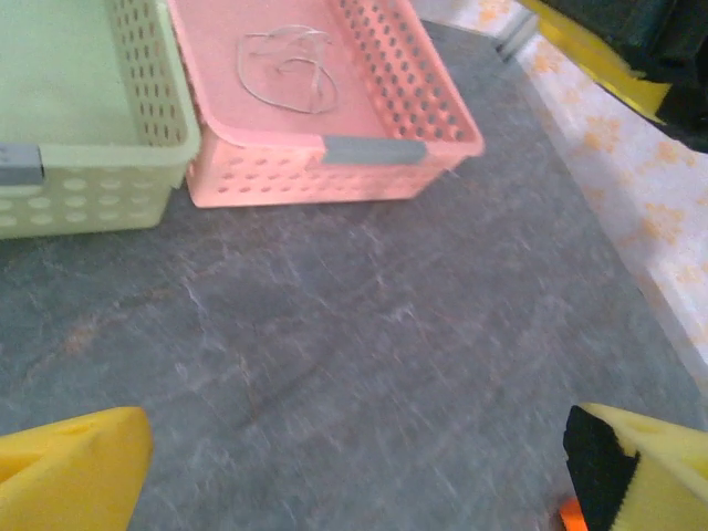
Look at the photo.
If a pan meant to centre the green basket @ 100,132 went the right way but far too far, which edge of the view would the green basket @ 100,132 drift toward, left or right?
right
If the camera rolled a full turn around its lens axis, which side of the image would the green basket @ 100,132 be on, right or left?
left
